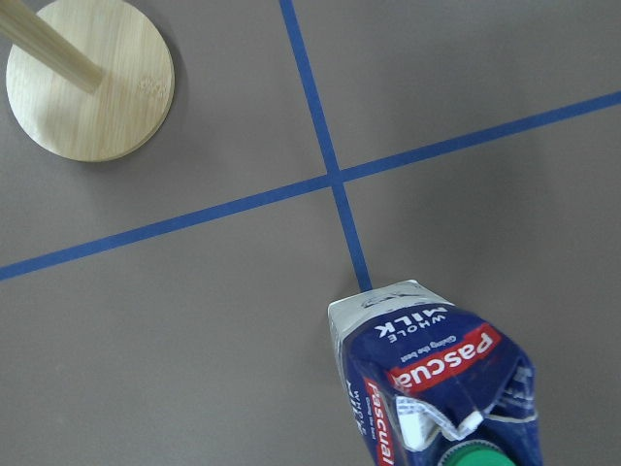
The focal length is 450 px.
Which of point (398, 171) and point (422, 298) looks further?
point (398, 171)

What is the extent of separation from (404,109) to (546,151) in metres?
0.12

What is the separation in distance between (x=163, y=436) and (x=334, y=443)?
0.14m

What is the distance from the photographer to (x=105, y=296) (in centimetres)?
35.9

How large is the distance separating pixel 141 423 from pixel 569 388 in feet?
1.14

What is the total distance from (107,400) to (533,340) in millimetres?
346

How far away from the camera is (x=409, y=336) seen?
0.22 m

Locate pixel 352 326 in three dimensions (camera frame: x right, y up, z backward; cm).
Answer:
(2.5, -5.4, -26.7)

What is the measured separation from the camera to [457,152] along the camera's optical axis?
14.33 inches

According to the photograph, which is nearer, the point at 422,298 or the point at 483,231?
the point at 422,298

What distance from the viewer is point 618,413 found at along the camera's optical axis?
0.37m

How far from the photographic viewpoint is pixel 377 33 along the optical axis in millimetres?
362

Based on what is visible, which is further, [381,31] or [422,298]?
[381,31]

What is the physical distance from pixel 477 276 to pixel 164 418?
277mm

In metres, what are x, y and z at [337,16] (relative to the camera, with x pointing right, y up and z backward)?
(0.021, 0.176, -0.361)

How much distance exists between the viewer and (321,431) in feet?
1.19

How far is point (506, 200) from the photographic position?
36.5 cm

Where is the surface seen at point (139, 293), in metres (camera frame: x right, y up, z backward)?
(-0.137, -0.046, -0.360)

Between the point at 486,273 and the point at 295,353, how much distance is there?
0.17 m

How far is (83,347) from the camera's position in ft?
1.18

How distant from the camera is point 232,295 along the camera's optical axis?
1.185 feet
